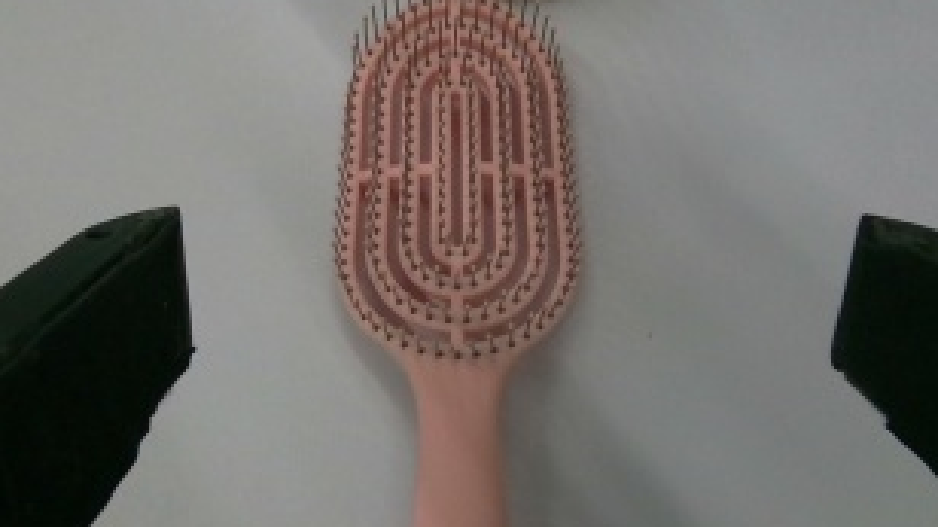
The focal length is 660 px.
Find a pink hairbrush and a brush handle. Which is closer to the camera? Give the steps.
Pink hairbrush: at (455, 202), depth ≈ 19.8 cm
Brush handle: at (461, 507), depth ≈ 15.3 cm
Comparison: 15.3 < 19.8
Closer to the camera: brush handle
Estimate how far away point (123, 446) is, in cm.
7.4
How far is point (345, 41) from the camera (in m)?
0.237
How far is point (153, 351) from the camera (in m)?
0.080
